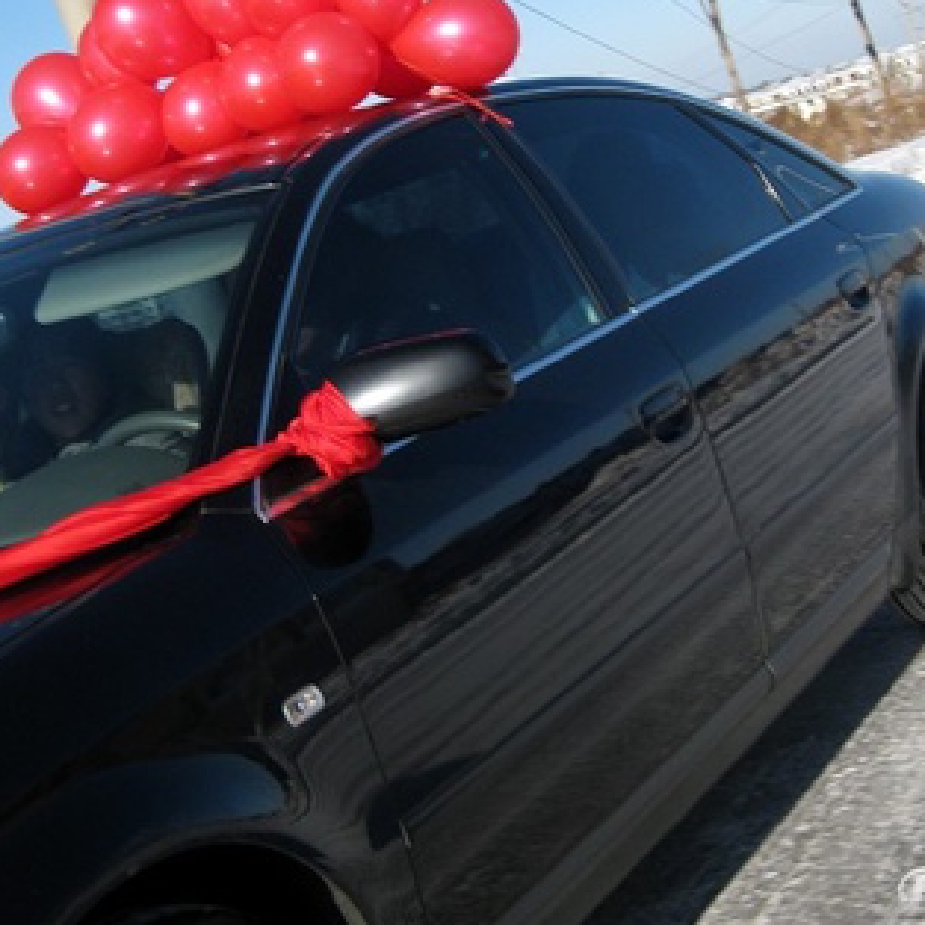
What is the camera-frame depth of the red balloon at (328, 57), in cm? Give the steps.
Edges: (275, 59), (382, 59)
True size across the view: about 25.5 cm
Size in the image = 382 - 275 = 107 px
Focal length: about 1640 px
Depth = focal length * true size / size in the image = 1640 * 25.5 / 107 = 390.8 cm
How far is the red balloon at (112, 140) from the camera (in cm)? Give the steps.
Edges: (66, 137), (166, 137)
True size across the view: about 26.1 cm
Size in the image = 166 - 66 = 100 px
Depth = focal length * true size / size in the image = 1640 * 26.1 / 100 = 428.0 cm
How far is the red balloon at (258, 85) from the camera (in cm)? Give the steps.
Edges: (239, 44), (273, 132)
True size across the view: about 23.3 cm
Size in the image = sqrt((273 - 239)^2 + (132 - 44)^2) = 94 px
Depth = focal length * true size / size in the image = 1640 * 23.3 / 94 = 406.5 cm
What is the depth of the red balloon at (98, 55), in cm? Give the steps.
Edges: (85, 23), (133, 80)
True size across the view: about 22.4 cm
Size in the image = sqrt((133 - 85)^2 + (80 - 23)^2) = 75 px
Depth = focal length * true size / size in the image = 1640 * 22.4 / 75 = 489.8 cm
